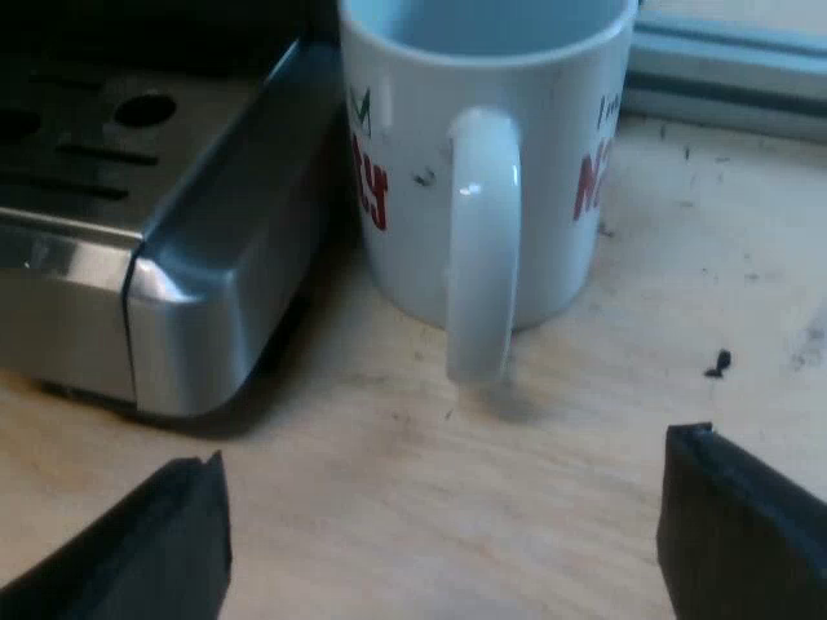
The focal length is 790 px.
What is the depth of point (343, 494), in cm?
22.1
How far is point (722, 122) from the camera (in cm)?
33.3
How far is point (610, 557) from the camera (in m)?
0.208
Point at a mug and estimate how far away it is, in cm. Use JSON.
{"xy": [478, 155], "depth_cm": 19.2}
